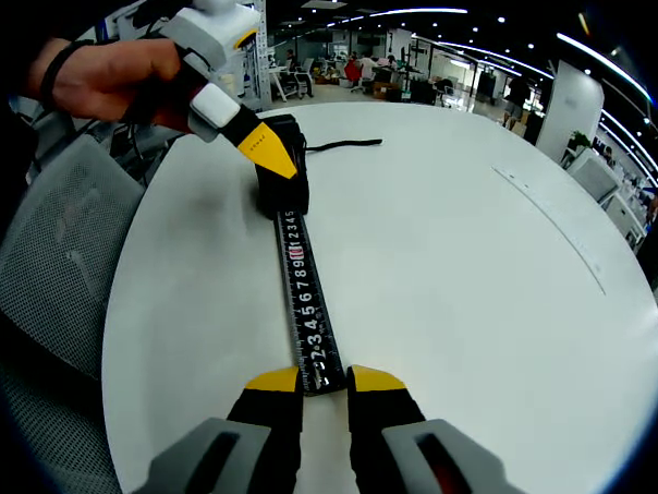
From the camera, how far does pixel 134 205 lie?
25.7cm

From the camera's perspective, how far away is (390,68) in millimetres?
3548

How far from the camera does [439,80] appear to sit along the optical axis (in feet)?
11.806

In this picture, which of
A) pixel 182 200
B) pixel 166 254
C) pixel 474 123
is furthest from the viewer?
pixel 474 123

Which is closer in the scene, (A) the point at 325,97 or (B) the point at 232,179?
(B) the point at 232,179

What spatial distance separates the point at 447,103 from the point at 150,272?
17.654 feet

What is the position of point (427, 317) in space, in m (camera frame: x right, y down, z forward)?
(0.068, 0.048, 0.144)

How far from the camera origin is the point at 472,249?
18.8 centimetres

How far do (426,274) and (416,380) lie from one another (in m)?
0.083

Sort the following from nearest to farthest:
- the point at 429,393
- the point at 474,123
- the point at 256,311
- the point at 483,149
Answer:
1. the point at 429,393
2. the point at 256,311
3. the point at 483,149
4. the point at 474,123

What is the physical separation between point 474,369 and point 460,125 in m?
0.638

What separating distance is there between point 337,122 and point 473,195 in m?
0.306

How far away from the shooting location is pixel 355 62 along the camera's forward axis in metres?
3.787

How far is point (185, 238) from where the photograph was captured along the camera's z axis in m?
0.199

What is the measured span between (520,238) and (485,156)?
0.252m

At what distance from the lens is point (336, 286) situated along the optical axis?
6.40 inches

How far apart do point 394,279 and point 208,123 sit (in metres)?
0.184

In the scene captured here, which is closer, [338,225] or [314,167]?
[338,225]

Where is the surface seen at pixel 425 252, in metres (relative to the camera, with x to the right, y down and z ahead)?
(0.082, 0.004, 0.184)

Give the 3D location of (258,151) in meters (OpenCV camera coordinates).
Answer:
(-0.051, -0.070, 0.152)

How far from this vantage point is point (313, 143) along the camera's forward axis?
34.0 centimetres

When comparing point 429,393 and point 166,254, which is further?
point 166,254

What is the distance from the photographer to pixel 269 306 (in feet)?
0.495
